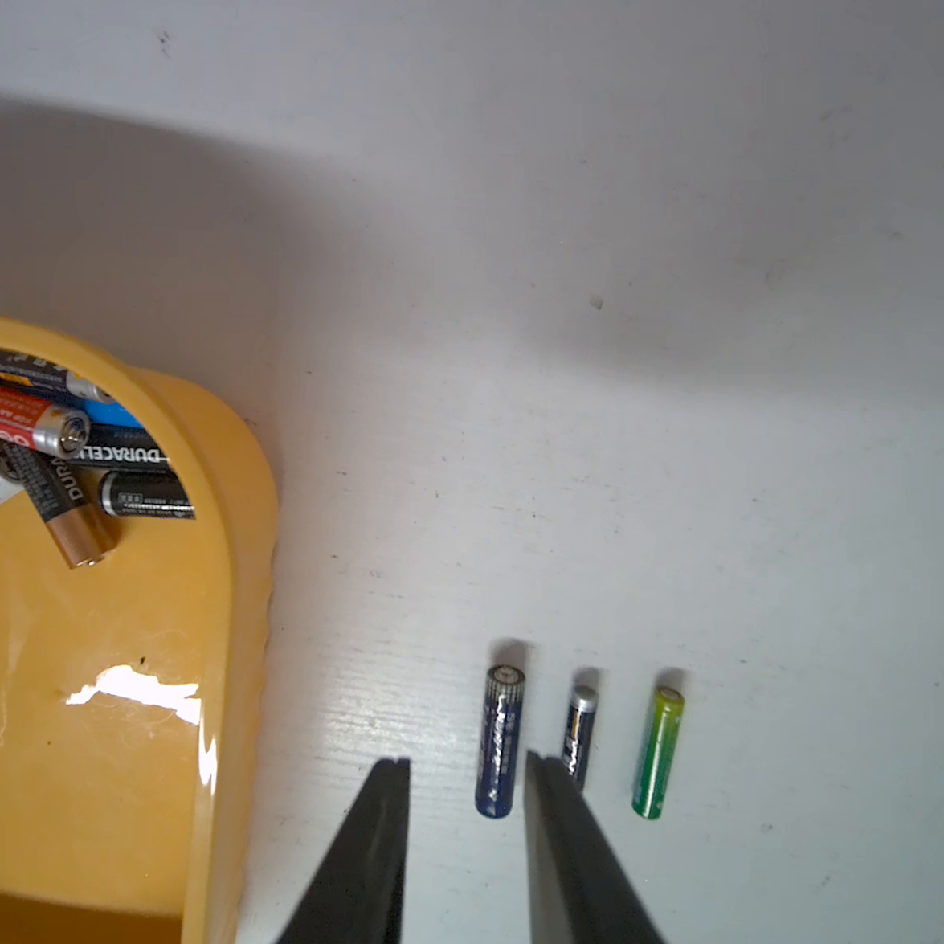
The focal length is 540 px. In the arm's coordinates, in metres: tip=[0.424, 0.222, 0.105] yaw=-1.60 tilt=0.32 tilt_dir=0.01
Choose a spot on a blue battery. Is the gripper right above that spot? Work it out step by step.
Blue battery: at (505, 680)
Going straight down, the gripper lands at: (464, 596)
Offset right in the picture ≈ 0.015 m
Offset up in the picture ≈ -0.024 m
Picture right, in the arm's axes = (cos(yaw), sin(yaw)) = (cos(-1.60), sin(-1.60)) = (-0.029, -1.000)
Picture up, in the arm's axes = (-sin(yaw), cos(yaw)) = (1.000, -0.029)
Move = offset right × picture right + offset up × picture up = 0.015 × (-0.029, -1.000) + (-0.024) × (1.000, -0.029) = (-0.024, -0.014) m
New position = tip + move = (0.424, 0.222) + (-0.024, -0.014) = (0.400, 0.208) m
Distance to move = √((-0.024)² + (-0.014)²) = 0.028 m
Lined up (within 0.02 m)? 0.028 ≥ 0.02, so no
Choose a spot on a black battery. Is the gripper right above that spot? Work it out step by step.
Black battery: at (136, 493)
Going straight down, the gripper lands at: (464, 596)
Offset right in the picture ≈ -0.101 m
Offset up in the picture ≈ 0.035 m
Picture right, in the arm's axes = (cos(yaw), sin(yaw)) = (cos(-1.60), sin(-1.60)) = (-0.029, -1.000)
Picture up, in the arm's axes = (-sin(yaw), cos(yaw)) = (1.000, -0.029)
Move = offset right × picture right + offset up × picture up = -0.101 × (-0.029, -1.000) + 0.035 × (1.000, -0.029) = (0.038, 0.100) m
New position = tip + move = (0.424, 0.222) + (0.038, 0.100) = (0.462, 0.322) m
Distance to move = √(0.038² + 0.100²) = 0.107 m
Lined up (within 0.02 m)? 0.107 ≥ 0.02, so no
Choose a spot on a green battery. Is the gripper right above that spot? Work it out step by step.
Green battery: at (666, 711)
Going straight down, the gripper lands at: (464, 596)
Offset right in the picture ≈ 0.069 m
Offset up in the picture ≈ -0.034 m
Picture right, in the arm's axes = (cos(yaw), sin(yaw)) = (cos(-1.60), sin(-1.60)) = (-0.029, -1.000)
Picture up, in the arm's axes = (-sin(yaw), cos(yaw)) = (1.000, -0.029)
Move = offset right × picture right + offset up × picture up = 0.069 × (-0.029, -1.000) + (-0.034) × (1.000, -0.029) = (-0.036, -0.068) m
New position = tip + move = (0.424, 0.222) + (-0.036, -0.068) = (0.388, 0.154) m
Distance to move = √((-0.036)² + (-0.068)²) = 0.077 m
Lined up (within 0.02 m)? 0.077 ≥ 0.02, so no
